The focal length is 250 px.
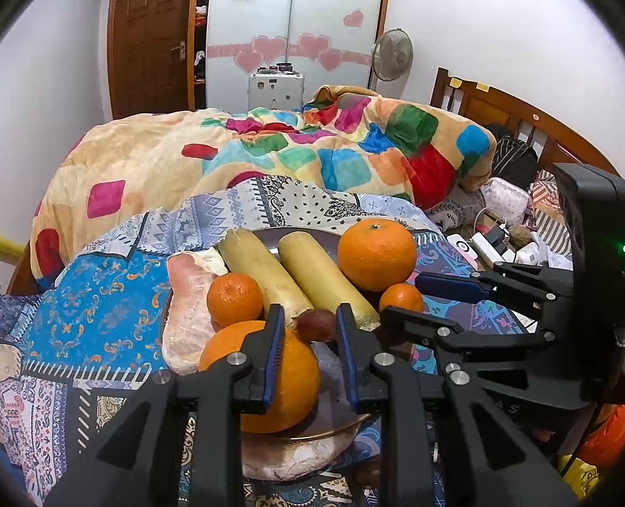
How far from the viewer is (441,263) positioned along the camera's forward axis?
0.26 m

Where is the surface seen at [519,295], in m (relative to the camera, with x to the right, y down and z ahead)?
(0.135, 0.028, 0.121)

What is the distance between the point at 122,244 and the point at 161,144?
35.0 cm

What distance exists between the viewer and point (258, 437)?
0.371ft

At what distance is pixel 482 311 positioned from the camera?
0.21 meters

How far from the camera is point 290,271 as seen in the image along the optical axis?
0.20 m

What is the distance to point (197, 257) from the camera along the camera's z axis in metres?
0.20

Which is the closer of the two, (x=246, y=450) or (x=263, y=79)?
(x=246, y=450)

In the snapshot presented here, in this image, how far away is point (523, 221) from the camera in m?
0.68

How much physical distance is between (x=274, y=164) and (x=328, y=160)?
119 mm

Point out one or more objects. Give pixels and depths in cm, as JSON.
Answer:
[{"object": "dark reddish fruit", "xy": [316, 325], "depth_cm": 11.8}]

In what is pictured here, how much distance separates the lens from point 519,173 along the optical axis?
0.71 meters

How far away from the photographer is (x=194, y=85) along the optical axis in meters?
1.42

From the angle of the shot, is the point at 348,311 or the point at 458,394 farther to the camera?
the point at 348,311

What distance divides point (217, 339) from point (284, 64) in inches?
72.11

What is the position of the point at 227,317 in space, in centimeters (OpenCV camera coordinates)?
(-5.1, 3.9, 14.2)

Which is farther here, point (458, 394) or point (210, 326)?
point (210, 326)

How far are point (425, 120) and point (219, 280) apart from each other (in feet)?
2.11
